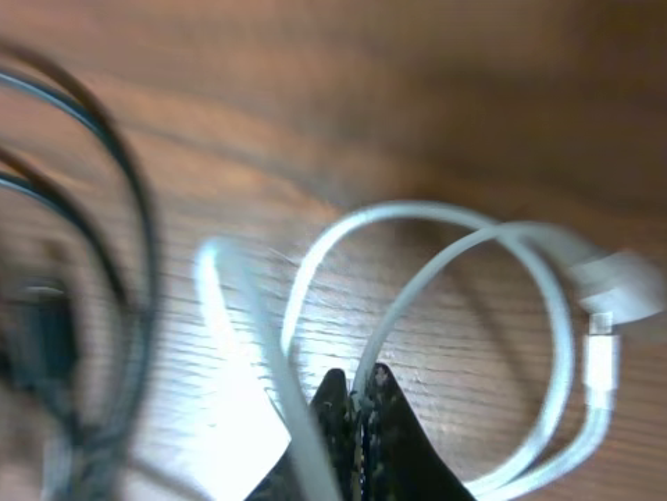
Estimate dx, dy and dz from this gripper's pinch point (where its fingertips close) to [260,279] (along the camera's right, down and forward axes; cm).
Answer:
(-2.7, -2.5, 5.5)

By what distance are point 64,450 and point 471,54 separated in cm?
19.7

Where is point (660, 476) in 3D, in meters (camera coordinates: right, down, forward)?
(0.105, 0.072, 0.140)

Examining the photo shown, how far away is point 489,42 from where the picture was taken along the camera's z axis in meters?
0.13

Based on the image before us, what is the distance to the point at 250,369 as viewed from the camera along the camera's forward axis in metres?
0.15

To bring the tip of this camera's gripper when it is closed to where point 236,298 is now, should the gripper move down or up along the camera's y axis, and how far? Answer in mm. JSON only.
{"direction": "up", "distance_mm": 18}

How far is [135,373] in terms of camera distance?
0.529 ft

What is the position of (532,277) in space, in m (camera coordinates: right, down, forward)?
(0.062, 0.008, 0.138)

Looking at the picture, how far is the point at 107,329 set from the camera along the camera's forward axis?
0.16m

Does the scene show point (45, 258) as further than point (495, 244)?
Yes

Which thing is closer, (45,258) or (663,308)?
(663,308)

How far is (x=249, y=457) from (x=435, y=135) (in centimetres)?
12.5

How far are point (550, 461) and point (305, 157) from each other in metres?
0.13

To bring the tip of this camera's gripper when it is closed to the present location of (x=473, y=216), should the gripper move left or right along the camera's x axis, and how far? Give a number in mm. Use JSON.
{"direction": "right", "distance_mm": 41}

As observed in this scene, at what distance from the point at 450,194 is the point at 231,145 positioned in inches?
2.81

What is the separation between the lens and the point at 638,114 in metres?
0.13

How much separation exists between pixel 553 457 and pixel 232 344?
0.368 feet

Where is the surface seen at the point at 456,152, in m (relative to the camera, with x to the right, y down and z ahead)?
(0.038, -0.030, 0.136)

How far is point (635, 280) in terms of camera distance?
13.3cm

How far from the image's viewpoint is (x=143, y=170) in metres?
0.15

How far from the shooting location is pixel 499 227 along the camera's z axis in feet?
0.45

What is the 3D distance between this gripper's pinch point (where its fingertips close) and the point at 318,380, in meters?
0.06

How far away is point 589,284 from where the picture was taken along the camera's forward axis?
13.5 cm

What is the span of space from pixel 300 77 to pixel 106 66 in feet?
0.21
